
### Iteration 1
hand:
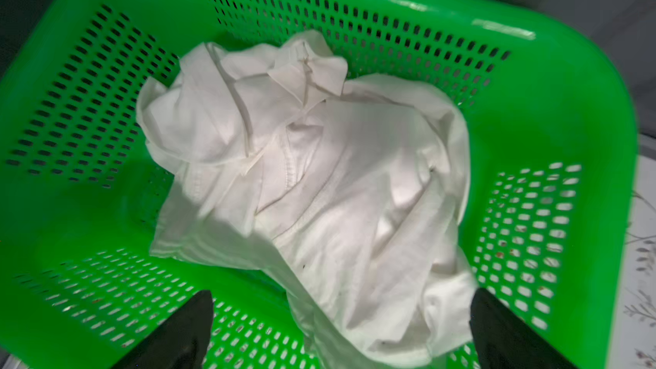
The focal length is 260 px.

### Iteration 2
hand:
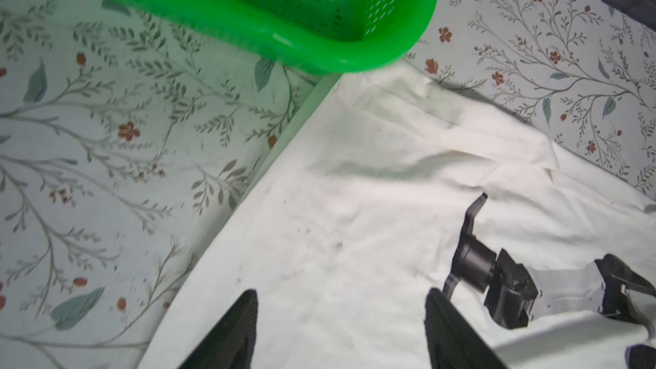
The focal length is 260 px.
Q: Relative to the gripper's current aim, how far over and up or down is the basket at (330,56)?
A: Left by 0 centimetres, up by 7 centimetres
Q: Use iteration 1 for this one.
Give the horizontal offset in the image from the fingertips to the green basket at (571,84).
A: Right by 13 centimetres
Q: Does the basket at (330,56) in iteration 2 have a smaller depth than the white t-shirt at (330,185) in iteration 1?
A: Yes
